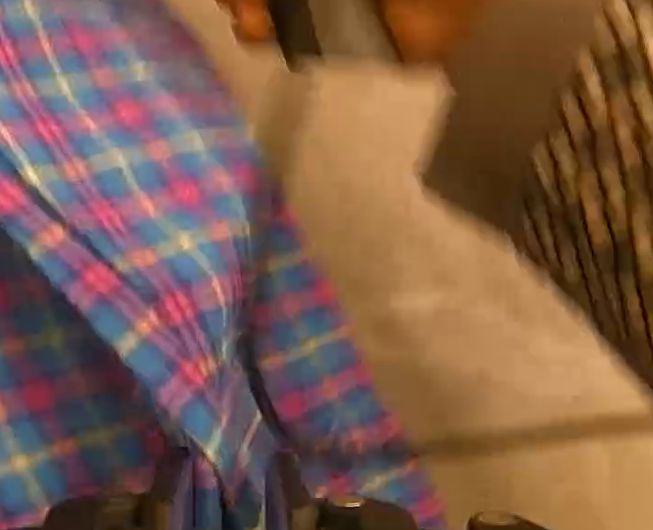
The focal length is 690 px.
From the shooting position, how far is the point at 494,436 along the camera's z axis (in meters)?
0.267

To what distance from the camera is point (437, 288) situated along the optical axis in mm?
291

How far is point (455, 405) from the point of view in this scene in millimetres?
259

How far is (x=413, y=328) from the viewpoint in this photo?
265 millimetres

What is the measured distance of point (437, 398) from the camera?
0.835 feet
